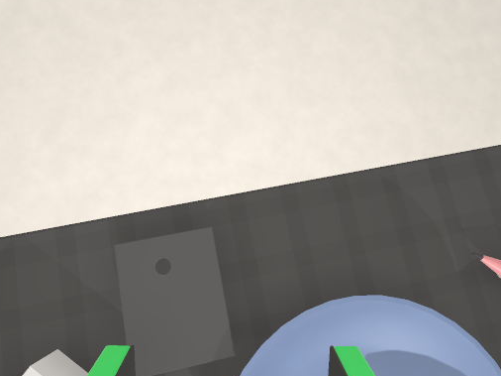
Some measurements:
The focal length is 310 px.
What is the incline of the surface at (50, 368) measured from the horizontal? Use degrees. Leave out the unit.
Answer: 90
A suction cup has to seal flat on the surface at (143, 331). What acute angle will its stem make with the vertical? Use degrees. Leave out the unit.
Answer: 0
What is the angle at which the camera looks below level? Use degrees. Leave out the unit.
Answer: 76
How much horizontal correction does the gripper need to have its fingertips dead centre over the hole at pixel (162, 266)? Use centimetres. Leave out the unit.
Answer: 6
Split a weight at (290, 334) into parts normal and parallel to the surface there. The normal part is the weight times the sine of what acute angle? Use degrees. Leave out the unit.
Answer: 39
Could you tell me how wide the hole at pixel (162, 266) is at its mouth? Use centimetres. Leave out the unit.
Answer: 1
